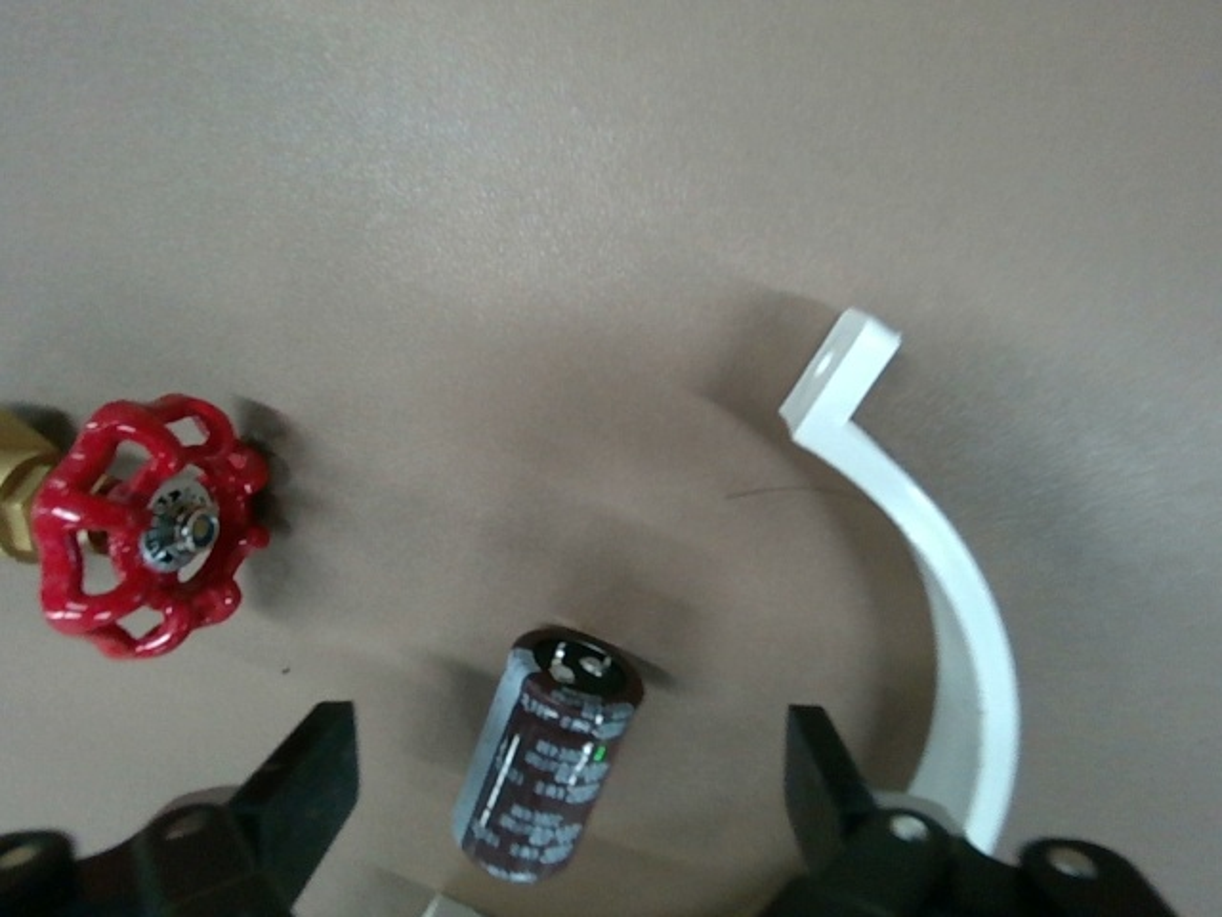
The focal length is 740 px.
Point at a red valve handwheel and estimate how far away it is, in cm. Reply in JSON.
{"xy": [146, 526], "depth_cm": 12.8}
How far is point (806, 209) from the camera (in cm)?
14.7
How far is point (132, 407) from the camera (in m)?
0.13
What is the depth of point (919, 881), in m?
0.09
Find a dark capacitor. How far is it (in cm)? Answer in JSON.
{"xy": [548, 753], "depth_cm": 15.3}
